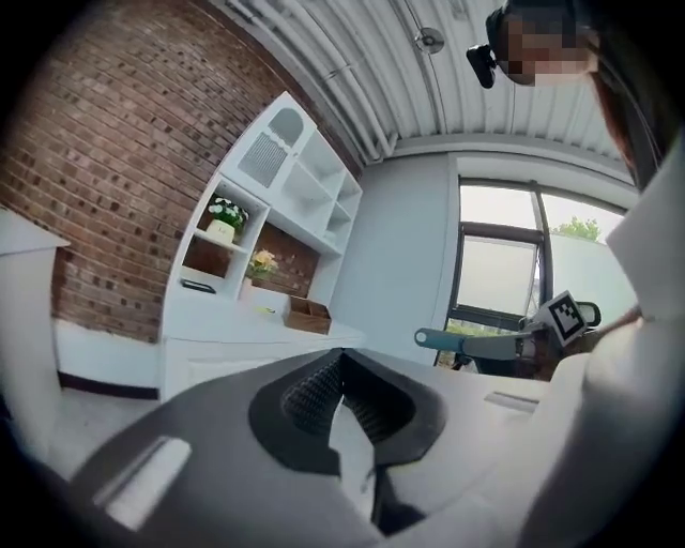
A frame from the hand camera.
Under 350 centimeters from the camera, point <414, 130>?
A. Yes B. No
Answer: A
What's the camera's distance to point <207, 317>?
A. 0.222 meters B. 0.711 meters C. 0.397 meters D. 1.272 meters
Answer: C
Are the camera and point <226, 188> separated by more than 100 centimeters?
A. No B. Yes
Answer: A
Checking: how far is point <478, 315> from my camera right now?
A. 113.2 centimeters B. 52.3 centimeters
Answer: A
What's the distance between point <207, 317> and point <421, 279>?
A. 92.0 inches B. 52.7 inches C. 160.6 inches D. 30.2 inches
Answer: B
